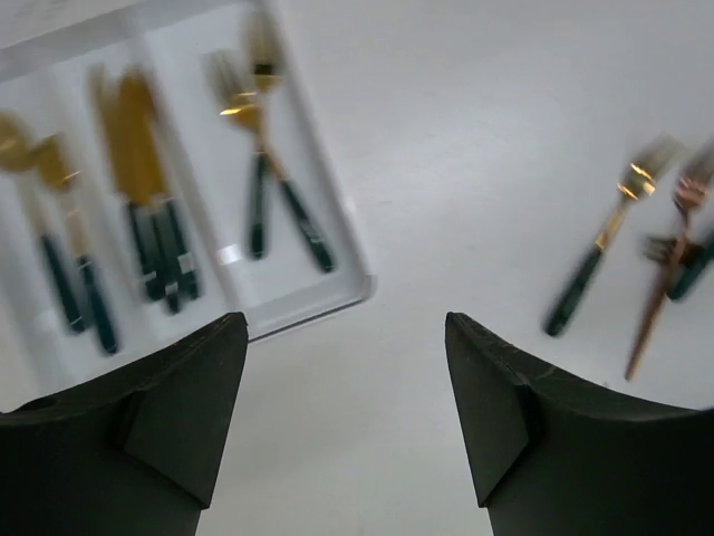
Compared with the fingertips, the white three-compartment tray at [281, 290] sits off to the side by 59 millimetres left.
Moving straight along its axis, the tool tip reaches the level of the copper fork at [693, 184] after 215 millimetres.
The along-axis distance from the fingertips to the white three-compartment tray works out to 137 millimetres.
